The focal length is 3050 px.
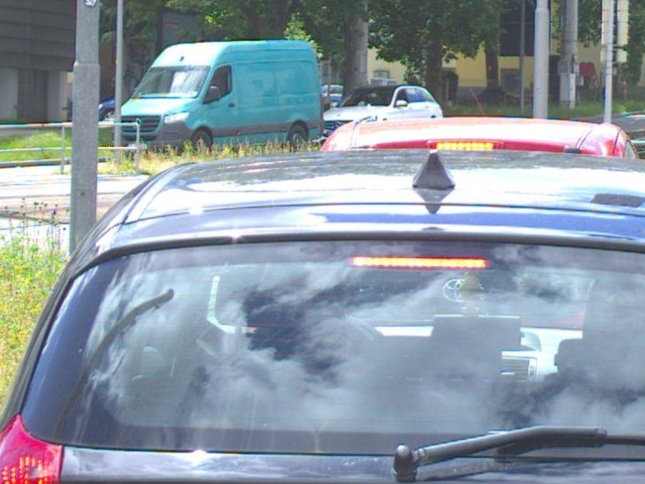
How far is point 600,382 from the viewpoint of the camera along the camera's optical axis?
197 inches

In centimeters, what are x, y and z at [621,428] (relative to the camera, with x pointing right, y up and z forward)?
(49, -30, 500)

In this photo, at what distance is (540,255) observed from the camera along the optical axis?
4.80m

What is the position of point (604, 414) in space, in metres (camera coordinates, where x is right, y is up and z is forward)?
(0.45, -0.27, 4.89)

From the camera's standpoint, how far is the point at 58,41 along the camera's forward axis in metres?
79.5

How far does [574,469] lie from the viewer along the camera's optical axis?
4442 mm

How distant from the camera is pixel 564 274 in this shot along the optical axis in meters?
4.67

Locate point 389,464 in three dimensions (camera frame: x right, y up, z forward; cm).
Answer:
(9, -31, 426)

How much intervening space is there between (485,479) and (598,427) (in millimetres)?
650

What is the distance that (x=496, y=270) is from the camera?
175 inches

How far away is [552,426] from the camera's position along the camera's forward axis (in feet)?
16.4

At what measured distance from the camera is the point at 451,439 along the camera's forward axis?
474 centimetres

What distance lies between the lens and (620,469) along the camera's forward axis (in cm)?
446
